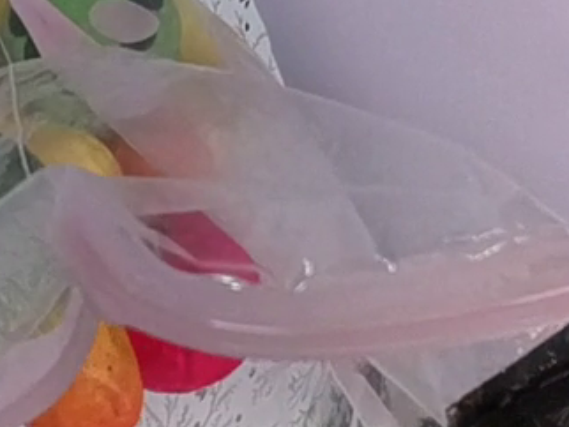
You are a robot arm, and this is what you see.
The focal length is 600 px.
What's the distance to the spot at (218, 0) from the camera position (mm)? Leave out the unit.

445

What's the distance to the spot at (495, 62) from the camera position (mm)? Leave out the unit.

503

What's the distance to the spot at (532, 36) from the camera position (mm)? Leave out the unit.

478

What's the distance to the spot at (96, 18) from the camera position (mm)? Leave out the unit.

205

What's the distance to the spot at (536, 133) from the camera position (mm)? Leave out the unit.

530

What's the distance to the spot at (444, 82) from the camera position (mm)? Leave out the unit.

533

